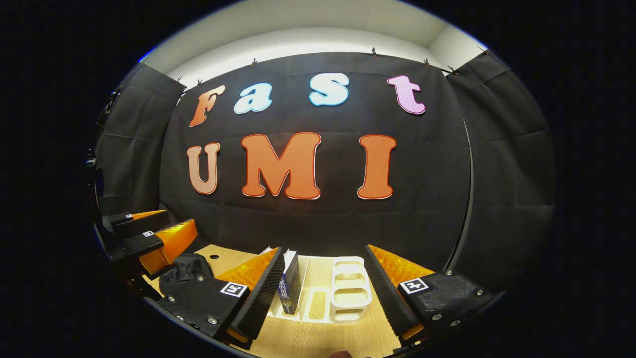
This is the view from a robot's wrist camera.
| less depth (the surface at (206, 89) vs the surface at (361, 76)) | surface at (361, 76) |
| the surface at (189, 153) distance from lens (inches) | 27.5 |
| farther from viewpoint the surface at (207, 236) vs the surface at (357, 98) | surface at (207, 236) |
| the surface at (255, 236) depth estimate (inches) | 28.1 |
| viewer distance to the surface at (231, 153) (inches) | 26.2 |
